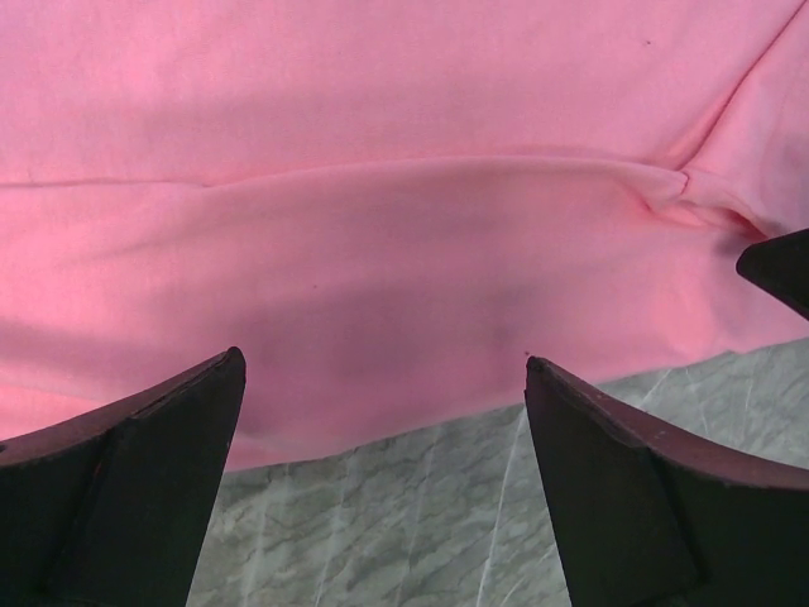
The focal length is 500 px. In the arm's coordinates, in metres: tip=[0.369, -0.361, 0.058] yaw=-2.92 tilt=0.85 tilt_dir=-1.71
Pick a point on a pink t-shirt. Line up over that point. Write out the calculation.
Pink t-shirt: at (392, 199)
Spot straight below the gripper: (348, 343)
Error right in the image ~ 0.016 m
Error up in the image ~ 0.053 m
Image right, in the arm's axes = (cos(yaw), sin(yaw)) = (cos(-2.92), sin(-2.92)) = (-0.976, -0.220)
Image up, in the arm's axes = (-sin(yaw), cos(yaw)) = (0.220, -0.976)
Move = error right * image right + error up * image up = 0.016 * (-0.976, -0.220) + 0.053 * (0.220, -0.976) = (-0.004, -0.055) m
Goal = tip + move = (0.369, -0.361) + (-0.004, -0.055) = (0.365, -0.416) m
Distance to move = sqrt((-0.004)**2 + (-0.055)**2) = 0.055 m
Lined up already (within 0.02 m)? 0.055 >= 0.02, so no
